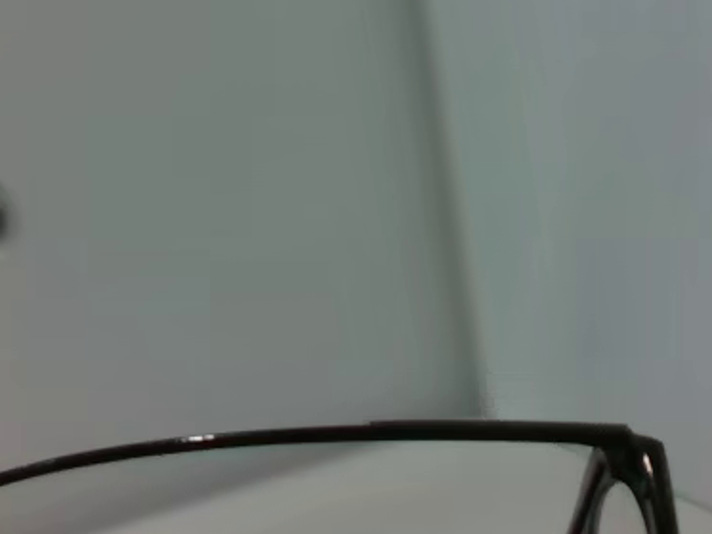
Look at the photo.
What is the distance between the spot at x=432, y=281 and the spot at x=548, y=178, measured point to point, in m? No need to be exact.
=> Estimated: 0.20 m.
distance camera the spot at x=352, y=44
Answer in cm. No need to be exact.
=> 86 cm or so.
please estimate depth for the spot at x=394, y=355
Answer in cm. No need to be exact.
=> 93 cm, roughly.
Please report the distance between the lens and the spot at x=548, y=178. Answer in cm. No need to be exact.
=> Roughly 76 cm.
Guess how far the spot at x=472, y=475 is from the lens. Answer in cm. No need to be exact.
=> It's roughly 82 cm from the lens.
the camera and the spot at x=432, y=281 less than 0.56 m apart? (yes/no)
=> No.
